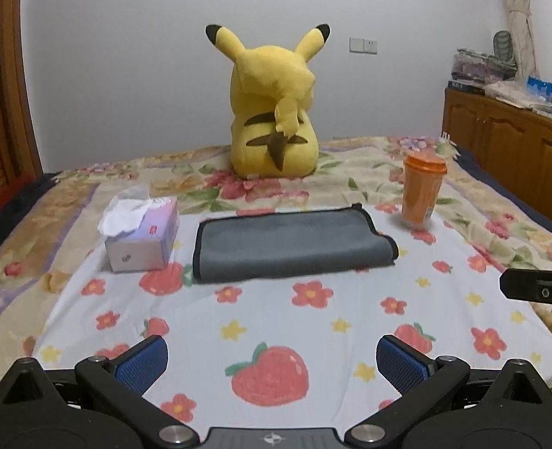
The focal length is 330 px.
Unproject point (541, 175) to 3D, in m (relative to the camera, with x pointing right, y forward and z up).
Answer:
(1.219, 1.122, 0.271)

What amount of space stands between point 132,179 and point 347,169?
622 millimetres

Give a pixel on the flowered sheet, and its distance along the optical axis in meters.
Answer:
(271, 323), 0.366 meters

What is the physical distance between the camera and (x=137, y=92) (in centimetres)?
157.5

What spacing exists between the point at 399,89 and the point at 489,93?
56.5 cm

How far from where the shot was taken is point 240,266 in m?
0.438

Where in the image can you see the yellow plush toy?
(274, 104)

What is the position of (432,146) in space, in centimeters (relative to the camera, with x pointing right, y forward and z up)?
(58.6, 110.3, 30.6)

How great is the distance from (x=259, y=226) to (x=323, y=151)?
1.843 ft

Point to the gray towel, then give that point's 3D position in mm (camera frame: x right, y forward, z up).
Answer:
(293, 244), at (27, 501, -31)

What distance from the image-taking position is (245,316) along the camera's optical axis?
0.378 m

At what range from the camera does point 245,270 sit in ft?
1.437

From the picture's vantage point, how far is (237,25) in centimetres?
150.3

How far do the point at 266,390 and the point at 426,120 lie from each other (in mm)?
2066

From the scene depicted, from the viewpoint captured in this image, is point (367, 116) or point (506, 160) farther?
point (367, 116)

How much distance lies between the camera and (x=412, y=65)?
170.8cm

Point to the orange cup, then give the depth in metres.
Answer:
[422, 194], 0.537 metres

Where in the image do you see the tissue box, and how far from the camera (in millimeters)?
(143, 233), 446 millimeters

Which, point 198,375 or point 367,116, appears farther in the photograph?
point 367,116

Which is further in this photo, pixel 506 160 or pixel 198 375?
pixel 506 160

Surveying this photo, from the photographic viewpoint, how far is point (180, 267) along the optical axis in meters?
0.468

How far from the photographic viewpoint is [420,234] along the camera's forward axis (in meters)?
0.557
